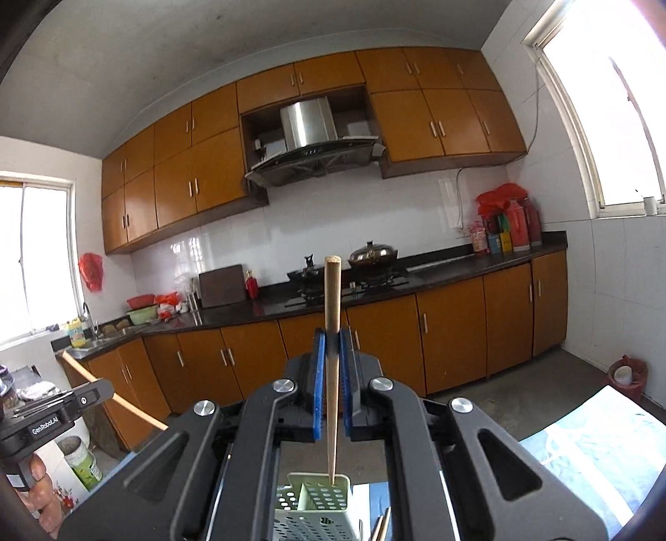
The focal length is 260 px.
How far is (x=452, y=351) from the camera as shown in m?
1.333

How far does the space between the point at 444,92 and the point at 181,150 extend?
6.531 ft

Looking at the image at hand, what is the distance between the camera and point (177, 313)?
1.943m

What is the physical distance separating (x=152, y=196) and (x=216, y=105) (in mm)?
869

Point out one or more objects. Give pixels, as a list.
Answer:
- bucket (81, 460)

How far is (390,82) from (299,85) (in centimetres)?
63.4

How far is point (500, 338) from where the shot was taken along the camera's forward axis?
1298mm

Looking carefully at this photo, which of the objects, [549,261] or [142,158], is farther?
[142,158]

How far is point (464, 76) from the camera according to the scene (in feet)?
4.386

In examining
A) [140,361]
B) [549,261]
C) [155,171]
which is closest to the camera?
[549,261]

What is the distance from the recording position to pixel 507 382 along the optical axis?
126.1cm

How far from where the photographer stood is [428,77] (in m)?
1.370

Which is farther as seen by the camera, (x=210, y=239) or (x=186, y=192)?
(x=210, y=239)

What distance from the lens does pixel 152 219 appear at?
5.364 ft

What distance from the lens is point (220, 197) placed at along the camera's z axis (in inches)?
61.65

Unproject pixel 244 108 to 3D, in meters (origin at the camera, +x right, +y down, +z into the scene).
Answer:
(-0.627, -1.159, 1.499)

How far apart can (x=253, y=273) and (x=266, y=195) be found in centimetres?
62.2

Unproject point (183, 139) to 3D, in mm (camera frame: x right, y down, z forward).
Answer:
(-1152, -1009, 1552)
